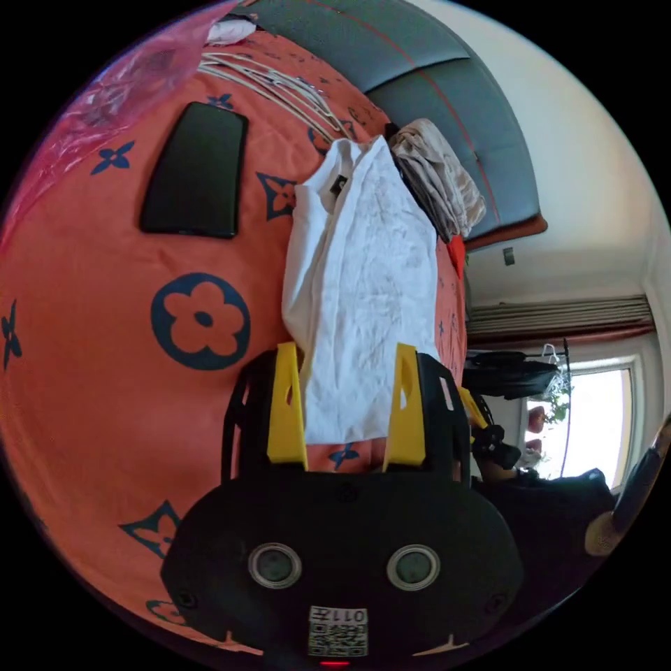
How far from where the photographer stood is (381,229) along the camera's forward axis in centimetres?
26.0

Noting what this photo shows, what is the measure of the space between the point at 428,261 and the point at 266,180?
1.204ft

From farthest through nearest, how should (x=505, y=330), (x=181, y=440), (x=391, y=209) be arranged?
(x=505, y=330), (x=391, y=209), (x=181, y=440)

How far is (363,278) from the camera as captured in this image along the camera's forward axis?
22.4cm

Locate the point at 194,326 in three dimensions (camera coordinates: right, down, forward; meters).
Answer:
(-0.092, -0.009, 0.103)

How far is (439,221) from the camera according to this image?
0.475m

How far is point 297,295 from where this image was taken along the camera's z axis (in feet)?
0.498

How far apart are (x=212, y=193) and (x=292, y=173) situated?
10.0 centimetres

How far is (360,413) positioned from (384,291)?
0.157 m

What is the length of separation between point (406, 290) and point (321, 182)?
20.6cm

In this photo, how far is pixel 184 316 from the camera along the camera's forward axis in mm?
99

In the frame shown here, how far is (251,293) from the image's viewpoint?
137mm

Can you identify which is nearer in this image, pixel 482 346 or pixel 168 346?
pixel 168 346

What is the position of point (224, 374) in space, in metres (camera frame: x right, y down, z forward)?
(-0.076, 0.021, 0.114)

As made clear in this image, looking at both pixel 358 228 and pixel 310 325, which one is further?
pixel 358 228

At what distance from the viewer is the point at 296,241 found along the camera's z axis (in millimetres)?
150

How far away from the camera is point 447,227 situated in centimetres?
49.7

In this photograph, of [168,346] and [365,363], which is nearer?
[168,346]

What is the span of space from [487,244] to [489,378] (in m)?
0.840

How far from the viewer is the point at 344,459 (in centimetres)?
19.3

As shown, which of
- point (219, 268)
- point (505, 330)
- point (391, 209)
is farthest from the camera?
point (505, 330)

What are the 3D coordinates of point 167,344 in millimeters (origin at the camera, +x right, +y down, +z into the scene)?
(-103, 2, 89)

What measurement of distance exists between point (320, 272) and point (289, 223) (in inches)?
2.31
